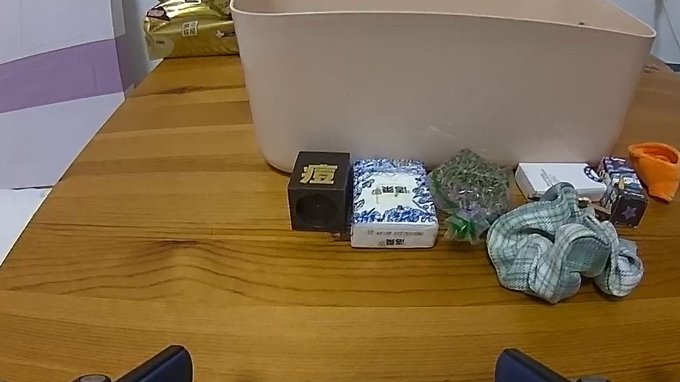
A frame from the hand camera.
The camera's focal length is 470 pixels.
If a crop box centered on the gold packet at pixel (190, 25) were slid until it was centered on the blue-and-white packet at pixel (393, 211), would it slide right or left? right
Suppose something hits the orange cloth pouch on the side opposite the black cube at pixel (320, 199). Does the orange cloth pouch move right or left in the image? left
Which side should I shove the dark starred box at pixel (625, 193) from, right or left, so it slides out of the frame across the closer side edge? left
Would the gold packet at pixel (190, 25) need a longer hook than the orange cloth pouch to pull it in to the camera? yes
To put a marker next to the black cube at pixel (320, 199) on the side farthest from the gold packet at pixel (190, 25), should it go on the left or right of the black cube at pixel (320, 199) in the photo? right
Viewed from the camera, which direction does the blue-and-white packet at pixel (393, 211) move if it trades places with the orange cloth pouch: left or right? right
